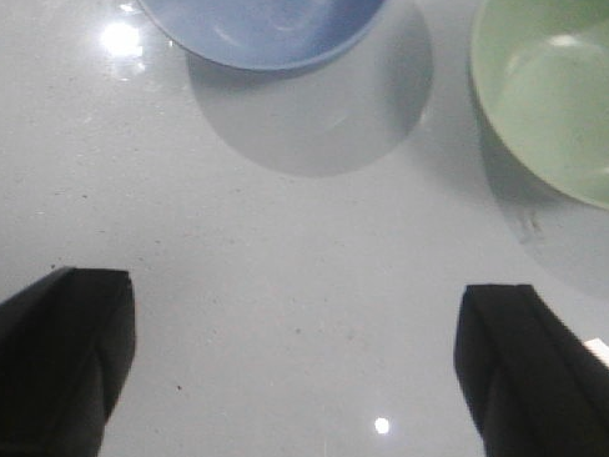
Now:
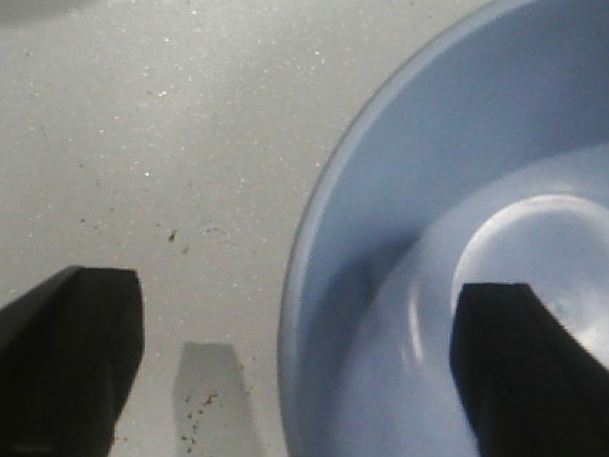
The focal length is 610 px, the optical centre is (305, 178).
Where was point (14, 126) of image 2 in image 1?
out of view
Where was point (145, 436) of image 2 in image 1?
[81, 85]
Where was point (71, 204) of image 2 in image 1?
out of view
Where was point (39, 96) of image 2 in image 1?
out of view
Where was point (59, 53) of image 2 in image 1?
out of view
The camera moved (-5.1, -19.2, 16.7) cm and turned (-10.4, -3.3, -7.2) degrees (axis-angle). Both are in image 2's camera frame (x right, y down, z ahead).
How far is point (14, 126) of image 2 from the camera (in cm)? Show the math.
Same point in image 1: out of view, so can't triangulate
Estimated depth: about 16.6 cm
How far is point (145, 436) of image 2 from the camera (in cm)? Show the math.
Same point in image 1: (81, 85)
Lens distortion: small
Without the rotation = (81, 85) rotated by (10.4, 3.3, 7.2) degrees = (131, -56)
Shift in y = -56 - 436 = -492 px
Pixels from centre = -56 - 178 = -234 px
Depth = (focal length * move down - pixels from centre * move ahead) / shift = (610 * (-19.2) - (-234) * 16.7) / (-492) = (-11712 - (-3907.8)) / (-492) = -7804.2 / (-492) = 15.9 cm
